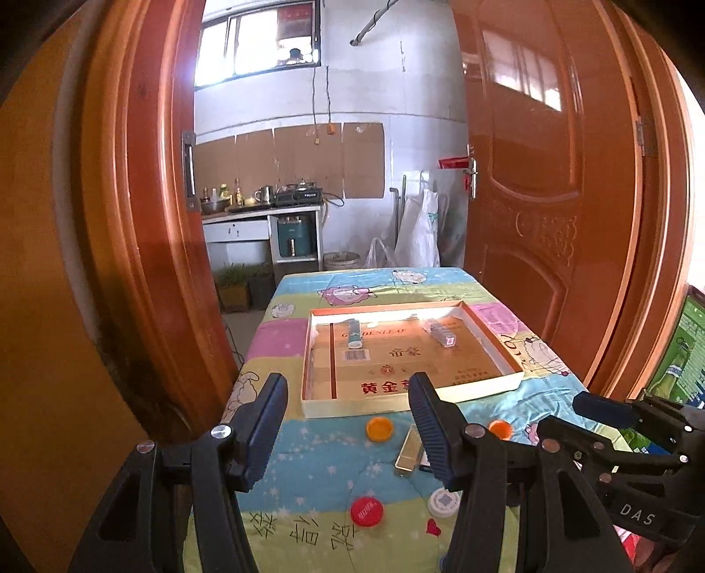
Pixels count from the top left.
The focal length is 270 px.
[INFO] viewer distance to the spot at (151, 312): 21 cm
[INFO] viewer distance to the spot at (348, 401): 30 cm
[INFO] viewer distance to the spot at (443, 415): 8 cm
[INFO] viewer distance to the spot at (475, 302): 58 cm
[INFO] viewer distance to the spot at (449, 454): 7 cm
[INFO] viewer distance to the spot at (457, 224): 163 cm
